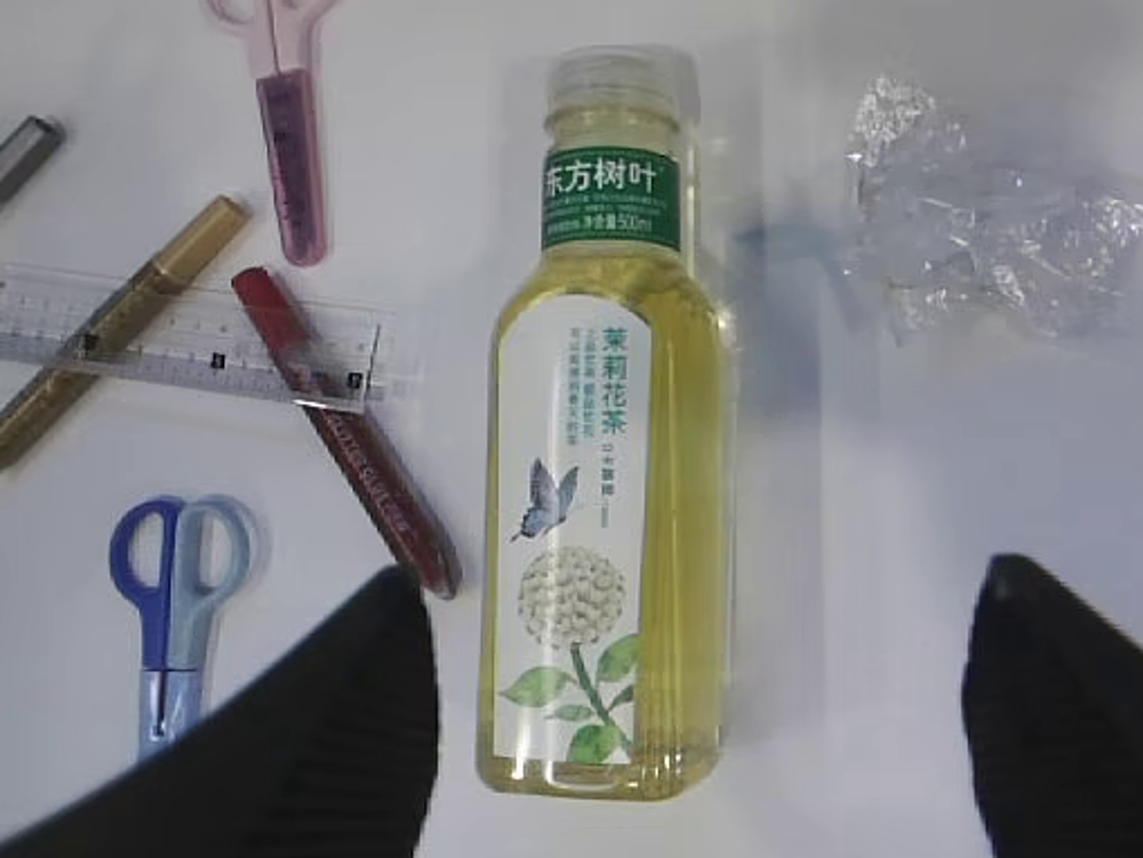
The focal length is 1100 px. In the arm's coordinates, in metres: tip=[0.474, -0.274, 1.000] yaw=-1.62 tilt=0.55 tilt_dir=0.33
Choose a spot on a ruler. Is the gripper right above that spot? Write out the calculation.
Ruler: at (203, 344)
Where the gripper would land: (842, 500)
Offset right in the image ≈ -0.216 m
Offset up in the image ≈ 0.053 m
Image right, in the arm's axes = (cos(yaw), sin(yaw)) = (cos(-1.62), sin(-1.62)) = (-0.049, -0.999)
Image up, in the arm's axes = (-sin(yaw), cos(yaw)) = (0.999, -0.049)
Move = offset right × image right + offset up × image up = -0.216 × (-0.049, -0.999) + 0.053 × (0.999, -0.049) = (0.064, 0.213) m
Goal = tip + move = (0.474, -0.274) + (0.064, 0.213) = (0.538, -0.061) m
Distance to move = √(0.064² + 0.213²) = 0.222 m
Lined up (within 0.02 m)? 0.222 ≥ 0.02, so no
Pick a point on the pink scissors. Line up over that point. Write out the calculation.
Pink scissors: at (279, 30)
Where the gripper would land: (842, 500)
Offset right in the image ≈ -0.198 m
Offset up in the image ≈ 0.166 m
Image right, in the arm's axes = (cos(yaw), sin(yaw)) = (cos(-1.62), sin(-1.62)) = (-0.049, -0.999)
Image up, in the arm's axes = (-sin(yaw), cos(yaw)) = (0.999, -0.049)
Move = offset right × image right + offset up × image up = -0.198 × (-0.049, -0.999) + 0.166 × (0.999, -0.049) = (0.176, 0.190) m
Goal = tip + move = (0.474, -0.274) + (0.176, 0.190) = (0.650, -0.084) m
Distance to move = √(0.176² + 0.190²) = 0.259 m
Already lined up (within 0.02 m)? 0.259 ≥ 0.02, so no
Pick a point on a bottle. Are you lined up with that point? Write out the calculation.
Bottle: at (607, 519)
Where the gripper would land: (842, 500)
Offset right in the image ≈ -0.055 m
Offset up in the image ≈ -0.002 m
Image right, in the arm's axes = (cos(yaw), sin(yaw)) = (cos(-1.62), sin(-1.62)) = (-0.049, -0.999)
Image up, in the arm's axes = (-sin(yaw), cos(yaw)) = (0.999, -0.049)
Move = offset right × image right + offset up × image up = -0.055 × (-0.049, -0.999) + (-0.002) × (0.999, -0.049) = (0.001, 0.055) m
Goal = tip + move = (0.474, -0.274) + (0.001, 0.055) = (0.475, -0.219) m
Distance to move = √(0.001² + 0.055²) = 0.055 m
Lined up (within 0.02 m)? 0.055 ≥ 0.02, so no
